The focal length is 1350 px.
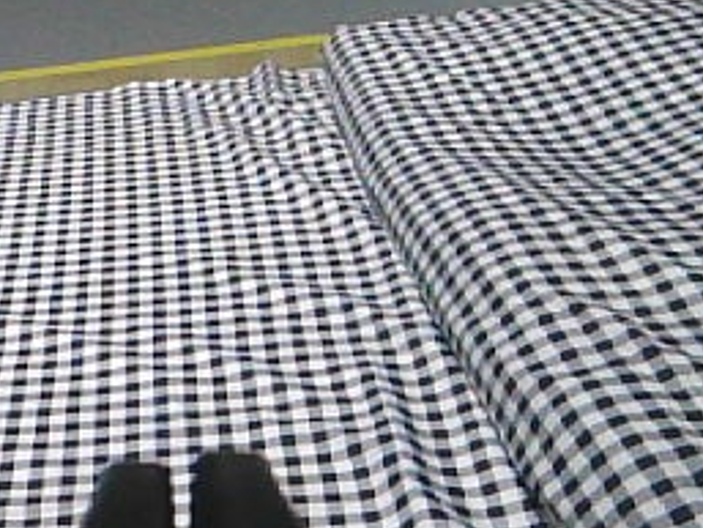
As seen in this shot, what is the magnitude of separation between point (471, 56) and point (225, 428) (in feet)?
1.766

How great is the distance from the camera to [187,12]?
321.4 cm

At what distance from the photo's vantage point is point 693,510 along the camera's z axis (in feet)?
2.298

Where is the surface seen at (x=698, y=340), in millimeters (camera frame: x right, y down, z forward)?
(203, 45, 839)

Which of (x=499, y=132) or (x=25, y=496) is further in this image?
(x=499, y=132)

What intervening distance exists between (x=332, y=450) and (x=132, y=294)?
10.27 inches

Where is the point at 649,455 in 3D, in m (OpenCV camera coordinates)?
(0.153, 0.099, 0.737)

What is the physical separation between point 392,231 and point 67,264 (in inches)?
10.61

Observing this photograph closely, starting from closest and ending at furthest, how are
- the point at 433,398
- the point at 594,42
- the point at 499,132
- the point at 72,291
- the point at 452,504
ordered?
the point at 452,504 < the point at 433,398 < the point at 72,291 < the point at 499,132 < the point at 594,42

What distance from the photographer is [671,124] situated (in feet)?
3.674

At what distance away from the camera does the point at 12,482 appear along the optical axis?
0.855 m

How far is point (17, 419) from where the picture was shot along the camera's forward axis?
0.915 metres

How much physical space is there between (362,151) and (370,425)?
0.379 metres

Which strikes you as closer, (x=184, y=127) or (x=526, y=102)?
(x=526, y=102)

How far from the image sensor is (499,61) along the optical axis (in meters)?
1.278

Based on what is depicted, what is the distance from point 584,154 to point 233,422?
0.382 meters

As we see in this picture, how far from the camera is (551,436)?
79.8 centimetres

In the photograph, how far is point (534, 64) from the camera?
49.78 inches

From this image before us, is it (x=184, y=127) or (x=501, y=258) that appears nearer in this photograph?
(x=501, y=258)

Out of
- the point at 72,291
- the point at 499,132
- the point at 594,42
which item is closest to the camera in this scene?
the point at 72,291

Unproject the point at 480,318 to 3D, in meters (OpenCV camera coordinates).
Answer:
(0.084, 0.036, 0.922)

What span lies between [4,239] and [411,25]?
0.491 m

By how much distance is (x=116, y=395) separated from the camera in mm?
941
